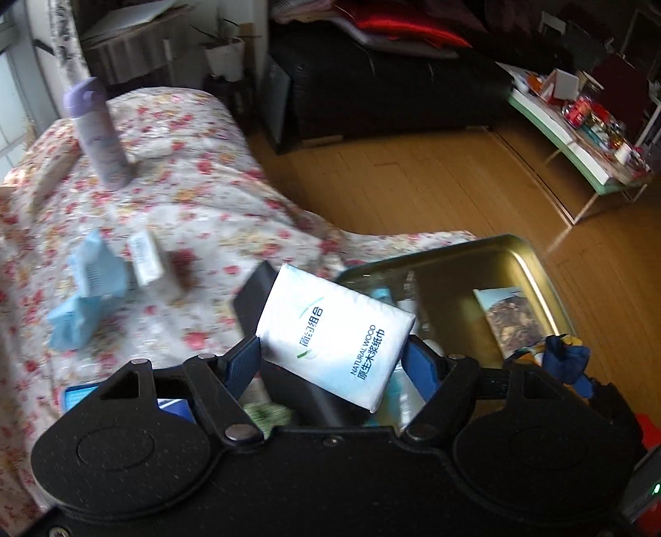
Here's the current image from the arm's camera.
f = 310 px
Query: Tell me the distance from the camera to the picture card located at (x=514, y=320). Use mm.
Result: 305
Query: Point (x=333, y=384) is how far from the camera in mm?
Result: 133
Query: Say which is nearer to the lens: the small white box located at (x=145, y=258) or the white tissue pack located at (x=335, y=340).
Result: white tissue pack
Query: distance from camera to the gold metal tin located at (x=533, y=264) in mm?
Result: 366
Query: Of the two, point (x=383, y=66) and the purple bottle located at (x=97, y=132), which one is farther back?
Result: point (x=383, y=66)
Query: Less than 670mm from the camera: is that where the floral cloth located at (x=198, y=198) is? Answer yes or no.
Result: Yes.
Query: Of the two, point (x=408, y=184) and point (x=203, y=246), which is closest to the camera?
Result: point (x=203, y=246)
Query: which one is more distant point (x=431, y=413) or point (x=124, y=169)
Result: point (x=124, y=169)
